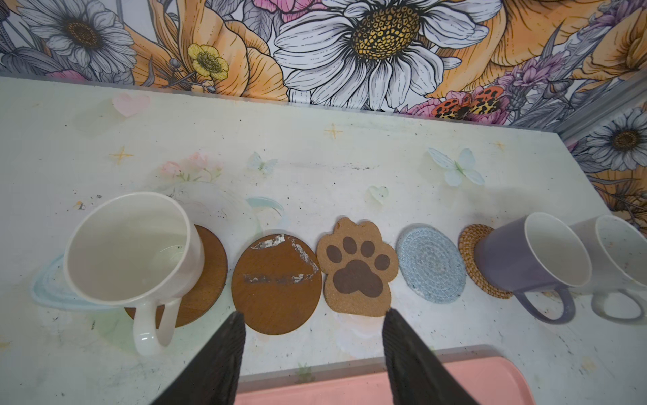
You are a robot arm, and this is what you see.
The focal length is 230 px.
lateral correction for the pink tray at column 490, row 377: Right
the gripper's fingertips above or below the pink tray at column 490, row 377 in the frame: Above
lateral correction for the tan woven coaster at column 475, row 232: Right
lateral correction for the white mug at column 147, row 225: Left
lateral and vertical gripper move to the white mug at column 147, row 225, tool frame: Left: 16.4 cm; down: 3.5 cm
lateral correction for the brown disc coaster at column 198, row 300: Left
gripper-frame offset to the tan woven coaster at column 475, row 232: Right: 26.2 cm; down: 13.1 cm; forward: 24.5 cm
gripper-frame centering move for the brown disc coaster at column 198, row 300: Left: 12.9 cm; down: 12.0 cm
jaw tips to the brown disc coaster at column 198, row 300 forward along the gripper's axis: 11.2 cm
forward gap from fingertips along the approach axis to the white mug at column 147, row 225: 12.2 cm
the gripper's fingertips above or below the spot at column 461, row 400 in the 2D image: Above
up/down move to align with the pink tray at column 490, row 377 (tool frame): Down: 22.7 cm
